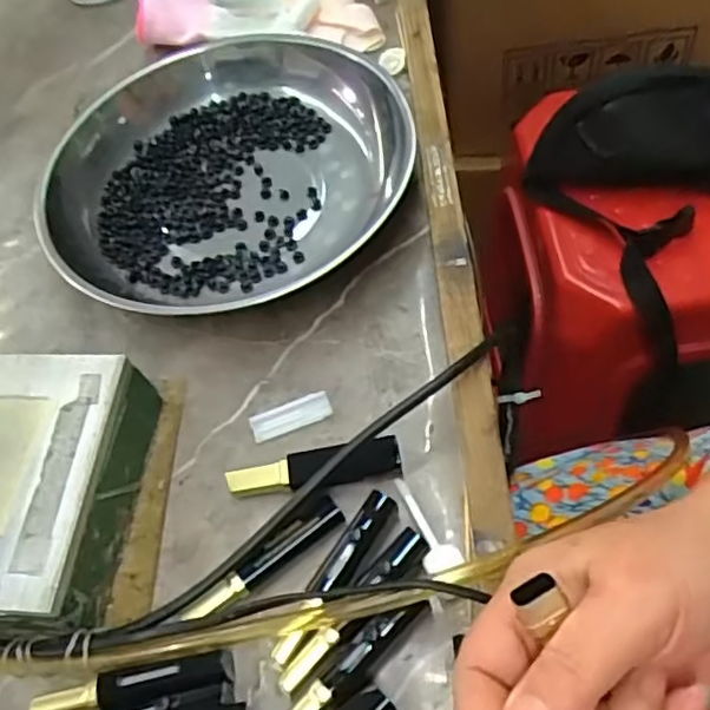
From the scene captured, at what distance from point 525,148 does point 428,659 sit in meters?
0.578

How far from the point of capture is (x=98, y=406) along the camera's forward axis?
33.6cm

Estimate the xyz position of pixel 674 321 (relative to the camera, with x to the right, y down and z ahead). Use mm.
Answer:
(264, -28, 595)

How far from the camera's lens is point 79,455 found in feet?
1.060

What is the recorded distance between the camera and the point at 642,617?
21.3cm

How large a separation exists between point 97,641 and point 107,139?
279 mm

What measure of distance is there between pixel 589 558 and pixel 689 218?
1.452 ft

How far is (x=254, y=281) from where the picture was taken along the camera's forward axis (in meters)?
0.422

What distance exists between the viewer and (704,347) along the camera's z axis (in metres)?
0.615

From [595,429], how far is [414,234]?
1.140 feet

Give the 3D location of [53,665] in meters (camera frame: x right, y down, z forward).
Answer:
(-0.130, 0.134, 0.309)

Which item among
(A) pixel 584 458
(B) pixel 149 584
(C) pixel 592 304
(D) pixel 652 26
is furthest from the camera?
(D) pixel 652 26

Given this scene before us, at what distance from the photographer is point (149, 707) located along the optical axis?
0.953 feet

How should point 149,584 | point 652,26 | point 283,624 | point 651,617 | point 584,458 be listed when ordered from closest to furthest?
point 651,617
point 283,624
point 149,584
point 584,458
point 652,26

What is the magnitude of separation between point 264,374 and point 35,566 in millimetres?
146

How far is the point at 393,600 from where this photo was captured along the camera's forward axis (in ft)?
0.930

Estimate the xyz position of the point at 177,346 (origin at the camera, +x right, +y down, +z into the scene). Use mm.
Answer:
(-101, -5, 408)

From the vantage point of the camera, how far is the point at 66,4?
0.616 m

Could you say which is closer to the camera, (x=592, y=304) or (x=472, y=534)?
(x=472, y=534)

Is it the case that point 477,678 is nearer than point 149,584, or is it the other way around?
point 477,678

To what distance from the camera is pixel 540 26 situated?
74.4 centimetres

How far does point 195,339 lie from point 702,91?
470mm

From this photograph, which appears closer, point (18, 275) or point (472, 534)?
point (472, 534)
